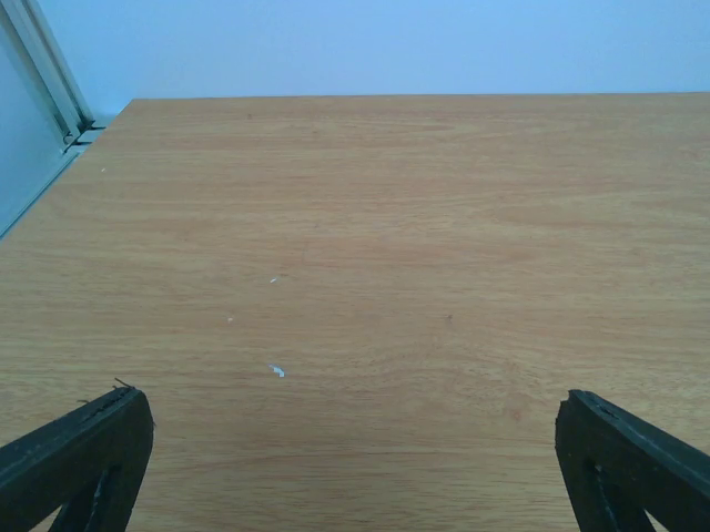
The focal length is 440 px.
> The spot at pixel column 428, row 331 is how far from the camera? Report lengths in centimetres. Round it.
Estimated at 22 cm.
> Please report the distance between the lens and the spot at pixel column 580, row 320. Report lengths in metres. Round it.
0.22 m from the camera.
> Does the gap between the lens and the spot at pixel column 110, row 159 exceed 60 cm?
No
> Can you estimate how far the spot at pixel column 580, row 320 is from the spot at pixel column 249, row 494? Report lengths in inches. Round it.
Straight line: 7 in.
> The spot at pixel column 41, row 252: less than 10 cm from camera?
No
